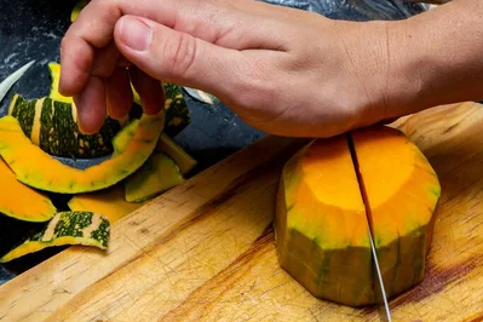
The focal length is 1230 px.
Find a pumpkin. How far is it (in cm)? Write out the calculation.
Pixel: (344, 214)
Opposite edges: (312, 294), (401, 132)
Size in the image = √((401 - 312)² + (294 - 132)²) = 185 px
Physical size ≈ 9.2 cm
Depth = focal length × physical size / size in the image = 1230 × 9.2 / 185 = 61.2 cm
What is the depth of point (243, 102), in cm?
60.2
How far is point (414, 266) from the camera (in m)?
0.618
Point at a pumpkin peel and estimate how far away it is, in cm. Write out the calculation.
Pixel: (65, 174)
Opposite edges: (5, 160), (151, 153)
Size in the image = √((151 - 5)² + (160 - 153)²) = 146 px
Physical size ≈ 8.0 cm
Depth = focal length × physical size / size in the image = 1230 × 8.0 / 146 = 67.4 cm
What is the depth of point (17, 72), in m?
0.731
